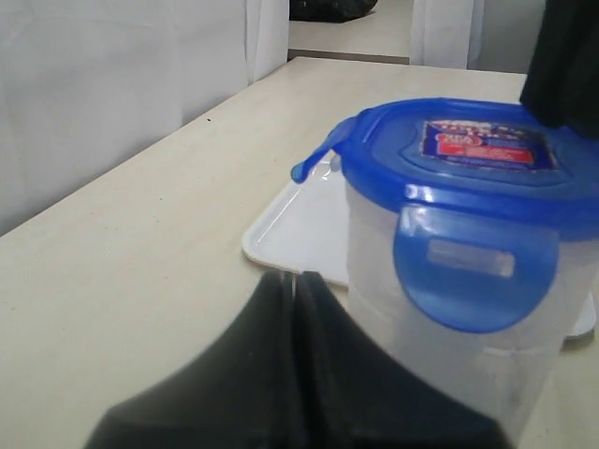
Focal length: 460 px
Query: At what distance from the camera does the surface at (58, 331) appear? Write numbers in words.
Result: thirty-one centimetres
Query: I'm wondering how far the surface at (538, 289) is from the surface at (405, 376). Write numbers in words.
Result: five centimetres
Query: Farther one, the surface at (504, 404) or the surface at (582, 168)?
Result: the surface at (504, 404)
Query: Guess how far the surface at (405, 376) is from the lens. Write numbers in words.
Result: seven centimetres
